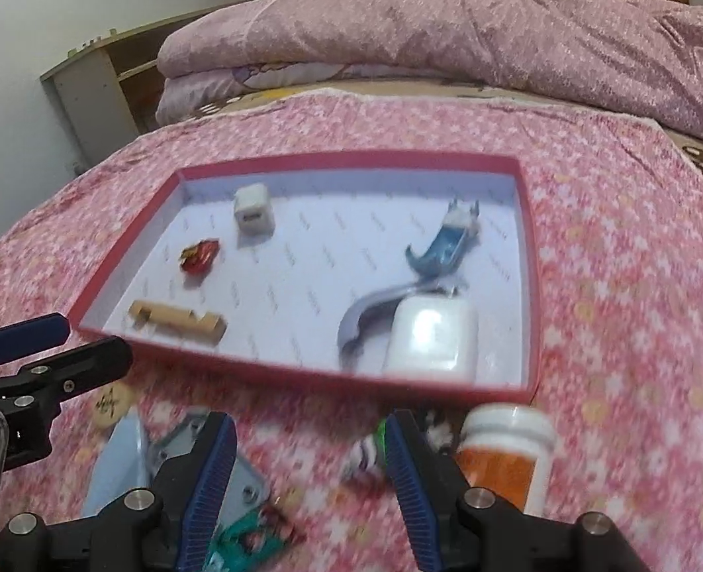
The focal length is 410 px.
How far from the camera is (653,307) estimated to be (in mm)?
179

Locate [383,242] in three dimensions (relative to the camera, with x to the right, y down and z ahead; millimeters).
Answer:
(21, -28, 261)

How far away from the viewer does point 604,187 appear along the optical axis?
0.282 metres

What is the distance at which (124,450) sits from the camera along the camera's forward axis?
178mm

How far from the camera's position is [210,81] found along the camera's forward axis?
2.561ft

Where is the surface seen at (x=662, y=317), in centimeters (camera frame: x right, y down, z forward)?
(17.2, 1.3, 17.6)

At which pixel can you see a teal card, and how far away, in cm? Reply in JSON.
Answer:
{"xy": [233, 561], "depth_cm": 13.9}

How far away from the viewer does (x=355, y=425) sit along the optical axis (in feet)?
0.607

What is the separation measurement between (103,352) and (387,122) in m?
0.394

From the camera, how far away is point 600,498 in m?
0.137

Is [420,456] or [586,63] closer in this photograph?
[420,456]

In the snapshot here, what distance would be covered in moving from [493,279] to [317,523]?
0.526 feet

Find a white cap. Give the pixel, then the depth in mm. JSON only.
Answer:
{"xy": [507, 421], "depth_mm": 137}

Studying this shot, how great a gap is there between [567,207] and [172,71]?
92.6 centimetres

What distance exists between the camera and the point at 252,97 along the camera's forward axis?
0.725m

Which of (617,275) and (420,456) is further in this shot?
(617,275)

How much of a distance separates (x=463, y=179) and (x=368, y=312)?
133 millimetres

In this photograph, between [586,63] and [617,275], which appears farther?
[586,63]

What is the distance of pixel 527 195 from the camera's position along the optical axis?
22.5cm
